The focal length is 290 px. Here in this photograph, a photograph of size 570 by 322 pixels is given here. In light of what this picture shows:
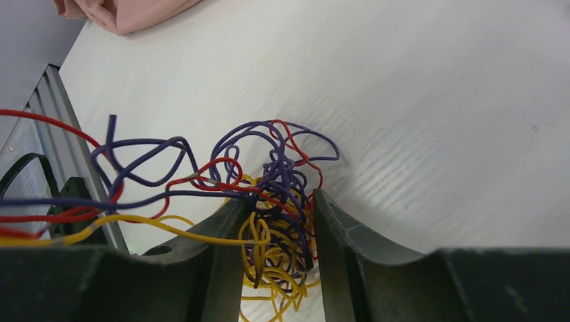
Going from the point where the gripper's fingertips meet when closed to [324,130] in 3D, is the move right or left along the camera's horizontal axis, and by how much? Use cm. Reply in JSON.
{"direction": "right", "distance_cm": 2.7}

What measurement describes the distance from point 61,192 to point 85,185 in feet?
0.123

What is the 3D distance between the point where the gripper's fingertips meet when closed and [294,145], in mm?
44

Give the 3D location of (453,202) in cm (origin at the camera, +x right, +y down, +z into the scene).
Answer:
(8.2, 2.0, 14.0)

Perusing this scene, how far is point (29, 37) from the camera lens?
0.389 metres

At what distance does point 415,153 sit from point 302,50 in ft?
0.333

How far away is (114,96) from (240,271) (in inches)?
11.25

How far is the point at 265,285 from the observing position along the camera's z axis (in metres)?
0.153

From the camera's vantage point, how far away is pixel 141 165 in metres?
0.270

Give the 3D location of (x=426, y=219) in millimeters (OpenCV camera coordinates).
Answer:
(72, 29, 145)

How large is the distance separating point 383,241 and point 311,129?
112 millimetres

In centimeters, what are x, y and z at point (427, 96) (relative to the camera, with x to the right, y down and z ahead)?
(7.6, -3.4, 15.3)

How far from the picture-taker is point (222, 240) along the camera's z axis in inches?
3.24

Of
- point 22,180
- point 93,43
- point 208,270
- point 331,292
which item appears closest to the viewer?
point 208,270

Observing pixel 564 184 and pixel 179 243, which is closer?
pixel 179 243

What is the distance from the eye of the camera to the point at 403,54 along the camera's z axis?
0.533ft

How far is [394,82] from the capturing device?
0.163m

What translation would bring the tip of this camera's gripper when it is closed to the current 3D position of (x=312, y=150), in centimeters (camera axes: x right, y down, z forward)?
(2.0, -2.4, 3.3)

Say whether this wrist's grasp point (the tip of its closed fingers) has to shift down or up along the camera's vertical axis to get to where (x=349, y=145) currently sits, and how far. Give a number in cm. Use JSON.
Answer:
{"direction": "up", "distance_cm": 2.7}

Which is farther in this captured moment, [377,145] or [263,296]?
[263,296]

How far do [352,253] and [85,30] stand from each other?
44.9cm

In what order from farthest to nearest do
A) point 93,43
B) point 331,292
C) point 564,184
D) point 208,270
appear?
point 93,43 > point 564,184 > point 331,292 > point 208,270

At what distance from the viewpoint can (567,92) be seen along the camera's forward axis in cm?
12.5

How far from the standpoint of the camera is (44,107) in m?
0.401

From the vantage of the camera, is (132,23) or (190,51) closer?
(190,51)

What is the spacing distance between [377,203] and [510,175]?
6.1cm

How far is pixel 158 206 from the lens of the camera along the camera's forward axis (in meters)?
0.254
